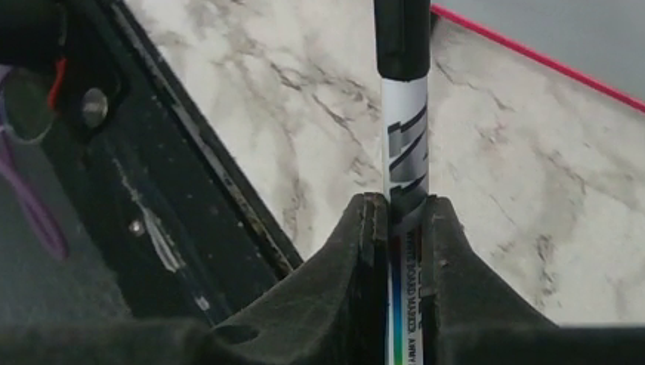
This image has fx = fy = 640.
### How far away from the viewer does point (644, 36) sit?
21.9 centimetres from the camera.

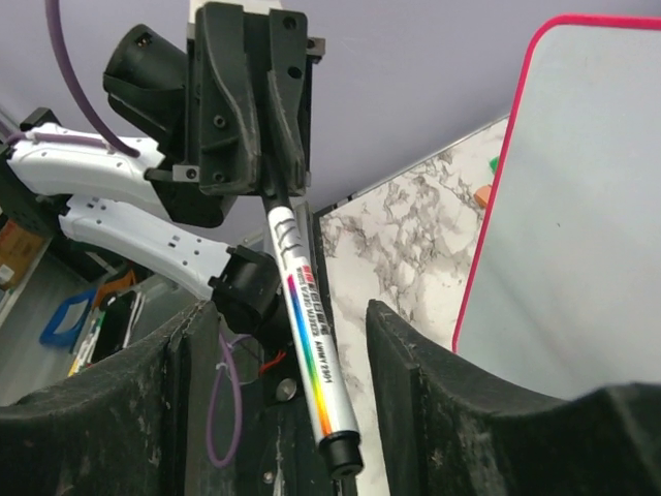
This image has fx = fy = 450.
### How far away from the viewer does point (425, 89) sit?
70.8 centimetres from the camera.

